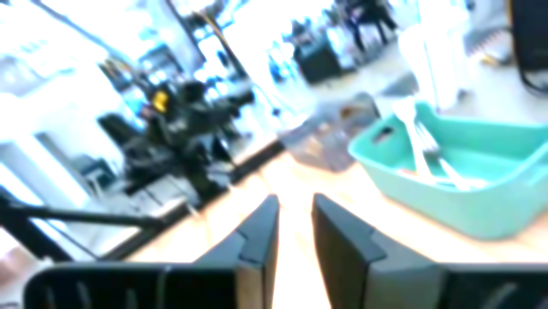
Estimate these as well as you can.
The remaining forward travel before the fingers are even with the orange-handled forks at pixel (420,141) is 0.289 m.
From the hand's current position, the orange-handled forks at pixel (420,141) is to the right.
